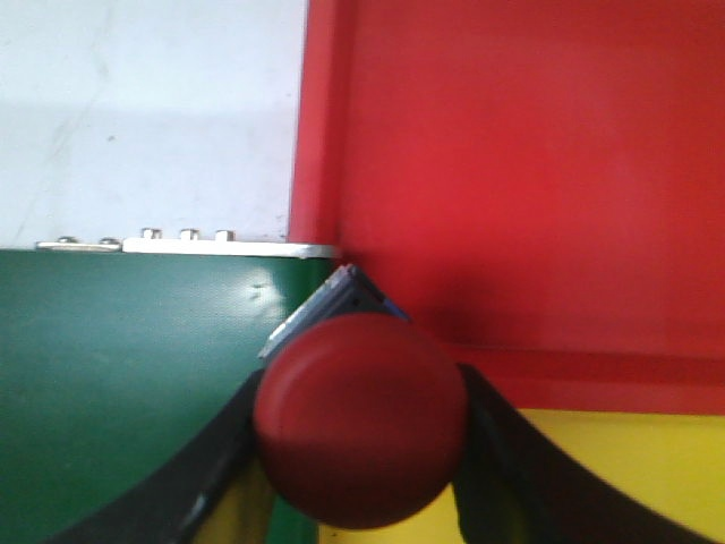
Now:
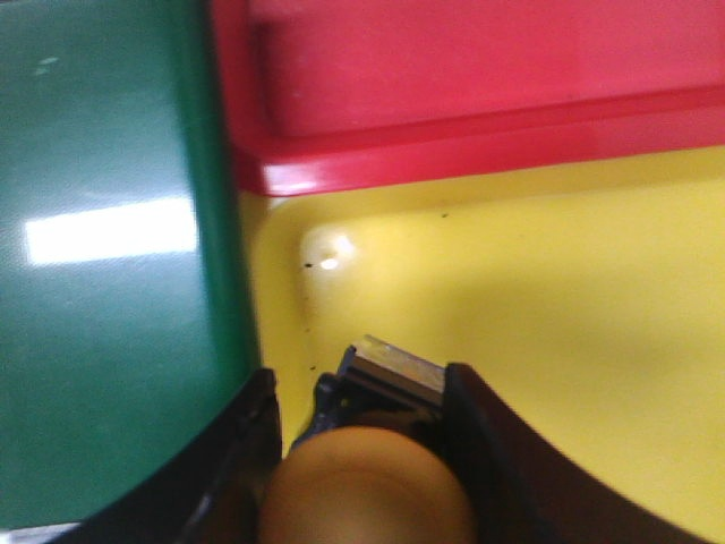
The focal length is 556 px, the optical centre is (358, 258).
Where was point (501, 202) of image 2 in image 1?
hidden
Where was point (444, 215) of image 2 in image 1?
hidden
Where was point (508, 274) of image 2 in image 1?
hidden
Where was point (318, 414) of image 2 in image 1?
moved
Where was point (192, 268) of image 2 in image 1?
hidden
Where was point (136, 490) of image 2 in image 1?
on the gripper
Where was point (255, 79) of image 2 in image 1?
hidden
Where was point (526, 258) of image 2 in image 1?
hidden
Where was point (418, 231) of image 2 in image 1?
hidden
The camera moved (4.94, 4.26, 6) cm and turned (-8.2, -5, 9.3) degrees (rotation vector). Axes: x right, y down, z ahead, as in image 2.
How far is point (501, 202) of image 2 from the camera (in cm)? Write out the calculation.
Same point in image 1: hidden, so can't triangulate
Depth by eye ~ 22.4 cm
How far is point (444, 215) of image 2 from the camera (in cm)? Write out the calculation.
Same point in image 1: hidden, so can't triangulate
Depth by eye ~ 22.5 cm
